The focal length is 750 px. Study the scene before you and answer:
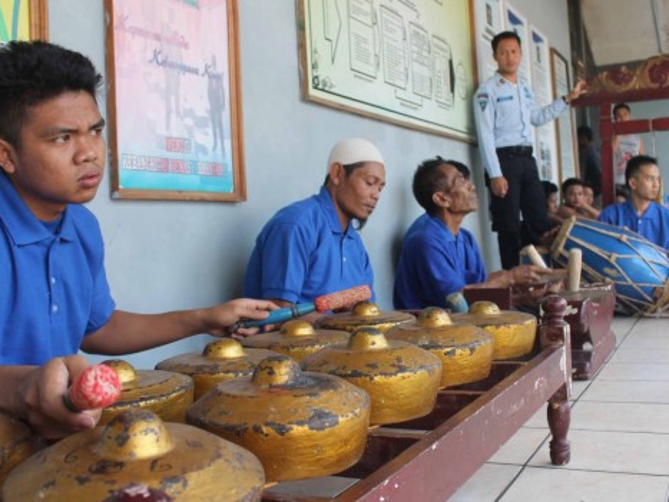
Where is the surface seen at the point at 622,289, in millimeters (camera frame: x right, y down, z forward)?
(1735, 229, 4459)

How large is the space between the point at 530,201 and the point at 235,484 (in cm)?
464

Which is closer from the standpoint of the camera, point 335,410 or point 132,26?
point 335,410

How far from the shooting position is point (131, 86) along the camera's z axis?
7.09 ft

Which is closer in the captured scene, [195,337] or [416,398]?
[416,398]

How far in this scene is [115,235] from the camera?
211 cm

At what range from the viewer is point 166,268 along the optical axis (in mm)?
2302

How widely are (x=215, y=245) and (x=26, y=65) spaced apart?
4.06 feet

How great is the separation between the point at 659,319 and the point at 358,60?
8.28 feet

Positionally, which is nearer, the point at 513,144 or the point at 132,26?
the point at 132,26

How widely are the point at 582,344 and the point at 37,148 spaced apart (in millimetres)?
2349

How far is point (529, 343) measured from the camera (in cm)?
173

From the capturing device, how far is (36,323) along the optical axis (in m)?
1.44

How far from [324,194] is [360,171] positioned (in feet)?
0.51

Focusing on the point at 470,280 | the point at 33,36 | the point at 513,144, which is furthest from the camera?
the point at 513,144

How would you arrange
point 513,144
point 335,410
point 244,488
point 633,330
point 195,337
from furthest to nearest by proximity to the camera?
point 513,144
point 633,330
point 195,337
point 335,410
point 244,488

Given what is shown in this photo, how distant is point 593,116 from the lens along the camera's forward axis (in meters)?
12.5

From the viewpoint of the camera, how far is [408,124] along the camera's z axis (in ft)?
12.9

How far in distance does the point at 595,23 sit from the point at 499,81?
20.3 ft

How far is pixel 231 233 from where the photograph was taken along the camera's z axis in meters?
2.60

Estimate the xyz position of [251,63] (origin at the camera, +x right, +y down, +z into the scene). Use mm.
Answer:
(-297, -670, 2709)

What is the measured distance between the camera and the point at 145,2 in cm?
223

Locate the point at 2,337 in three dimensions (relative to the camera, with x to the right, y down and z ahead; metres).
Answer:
(-0.60, 0.16, 1.40)
